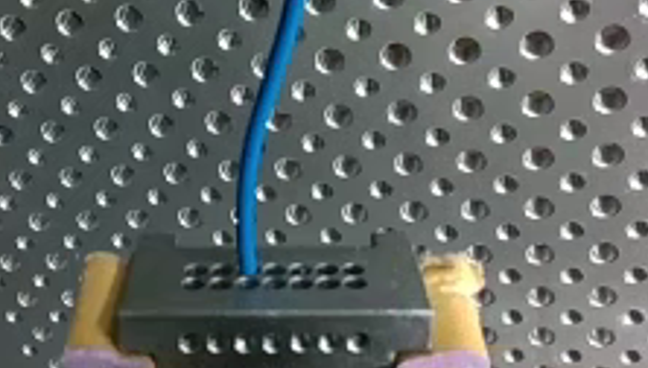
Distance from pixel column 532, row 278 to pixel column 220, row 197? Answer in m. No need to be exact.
0.11 metres.
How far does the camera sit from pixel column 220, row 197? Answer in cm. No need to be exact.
31 centimetres.
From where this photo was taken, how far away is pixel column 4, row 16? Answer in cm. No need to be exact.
27 centimetres.
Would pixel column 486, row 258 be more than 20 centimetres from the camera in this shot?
Yes.
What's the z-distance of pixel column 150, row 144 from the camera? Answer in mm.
296 millimetres.
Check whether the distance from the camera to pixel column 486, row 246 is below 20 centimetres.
No.
